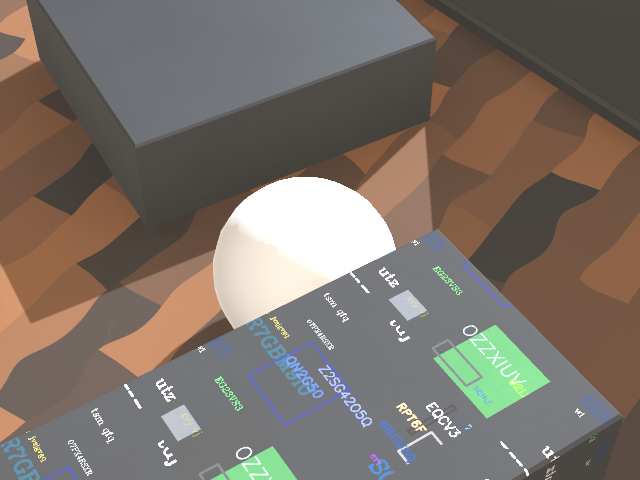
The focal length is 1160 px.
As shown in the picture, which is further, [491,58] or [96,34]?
[491,58]

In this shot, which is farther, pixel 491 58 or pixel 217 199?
pixel 491 58

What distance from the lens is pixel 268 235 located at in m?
0.334

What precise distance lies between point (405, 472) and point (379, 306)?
4.3 centimetres

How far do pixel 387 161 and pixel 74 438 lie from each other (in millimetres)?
220

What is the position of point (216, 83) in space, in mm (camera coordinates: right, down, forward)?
(-36, -54, 401)

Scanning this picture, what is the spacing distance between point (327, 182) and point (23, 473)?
0.148 m

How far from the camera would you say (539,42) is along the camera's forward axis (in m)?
0.467

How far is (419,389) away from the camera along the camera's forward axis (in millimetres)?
245

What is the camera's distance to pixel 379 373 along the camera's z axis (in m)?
0.248

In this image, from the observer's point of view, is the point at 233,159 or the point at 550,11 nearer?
the point at 233,159

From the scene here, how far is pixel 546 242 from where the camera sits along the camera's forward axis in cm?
40.4

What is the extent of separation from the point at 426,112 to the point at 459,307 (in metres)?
0.193

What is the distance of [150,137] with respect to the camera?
1.255ft

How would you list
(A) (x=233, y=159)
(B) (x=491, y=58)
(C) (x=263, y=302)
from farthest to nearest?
(B) (x=491, y=58) → (A) (x=233, y=159) → (C) (x=263, y=302)

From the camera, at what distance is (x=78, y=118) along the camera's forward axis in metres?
0.447

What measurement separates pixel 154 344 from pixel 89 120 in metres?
0.100

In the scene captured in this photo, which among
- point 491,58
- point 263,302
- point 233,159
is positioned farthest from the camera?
point 491,58

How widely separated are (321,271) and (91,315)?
3.68 inches

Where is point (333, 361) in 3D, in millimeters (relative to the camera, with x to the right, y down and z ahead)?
(3, 26, 250)

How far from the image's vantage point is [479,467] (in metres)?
0.232

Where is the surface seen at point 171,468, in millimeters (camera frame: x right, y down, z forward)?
(-30, 46, 232)

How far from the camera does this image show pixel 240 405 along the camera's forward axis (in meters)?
0.243
